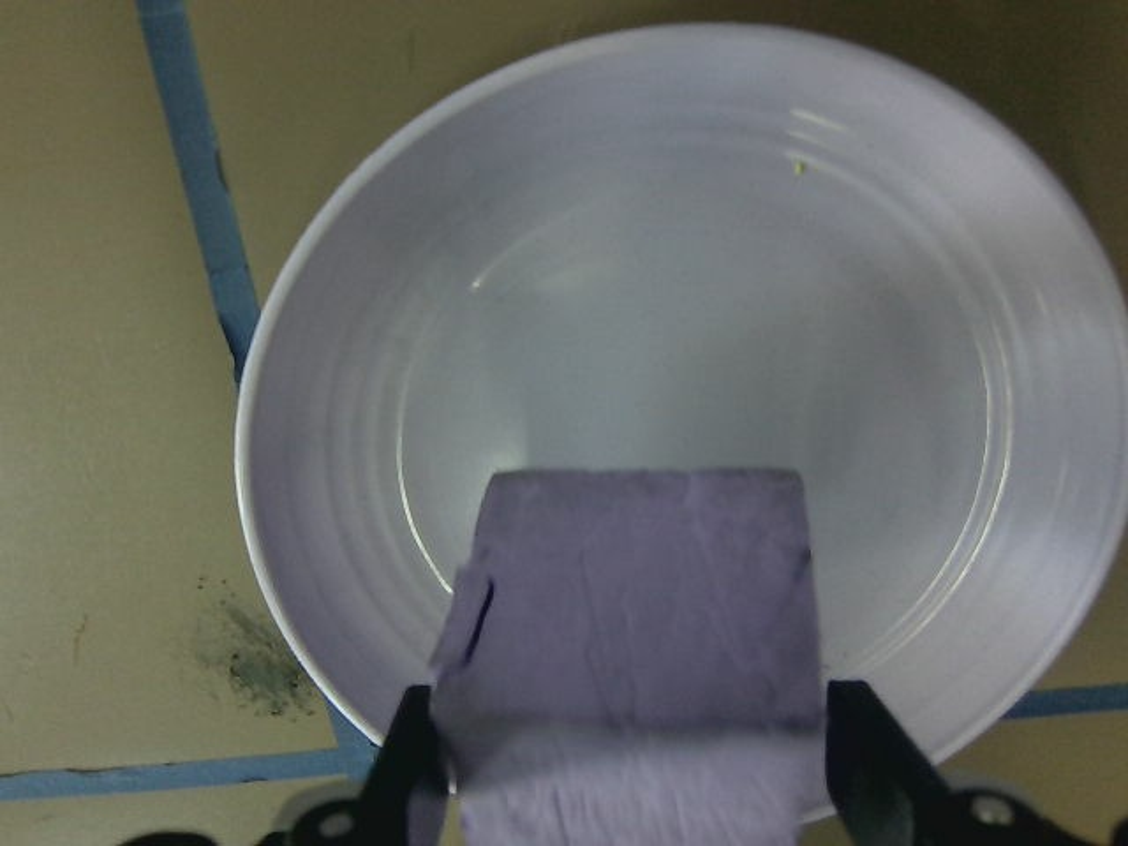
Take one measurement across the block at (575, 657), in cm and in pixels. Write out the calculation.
True size ≈ 6.2 cm
Opposite edges: (432, 657), (818, 657)
Size in pixels = 818 - 432 = 386 px
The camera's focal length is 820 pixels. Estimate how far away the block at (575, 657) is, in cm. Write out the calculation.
Depth = focal length × true size / size in pixels = 820 × 6.2 / 386 = 13.2 cm
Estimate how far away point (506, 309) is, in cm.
18.6
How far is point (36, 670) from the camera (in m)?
0.232
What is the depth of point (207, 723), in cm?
23.8
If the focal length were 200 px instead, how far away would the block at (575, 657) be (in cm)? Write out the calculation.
Depth = focal length × true size / size in pixels = 200 × 6.2 / 386 = 3.2 cm
